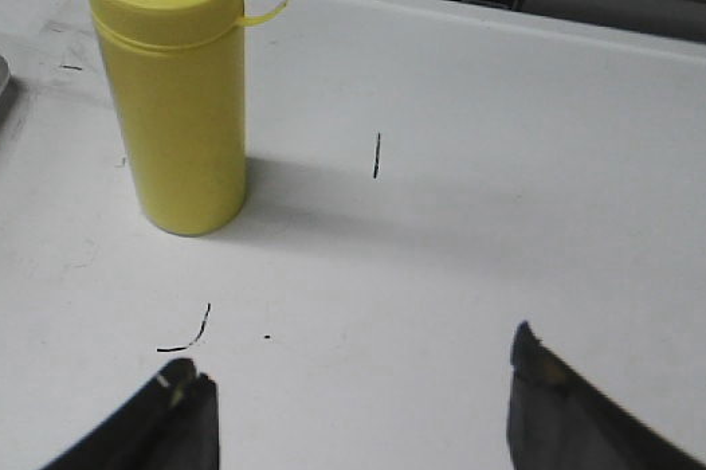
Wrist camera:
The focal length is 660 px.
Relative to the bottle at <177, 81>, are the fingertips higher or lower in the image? lower
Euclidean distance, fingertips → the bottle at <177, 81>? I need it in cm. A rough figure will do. ~20 cm
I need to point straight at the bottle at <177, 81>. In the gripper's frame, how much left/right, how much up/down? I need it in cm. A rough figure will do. left: 7 cm; up: 3 cm
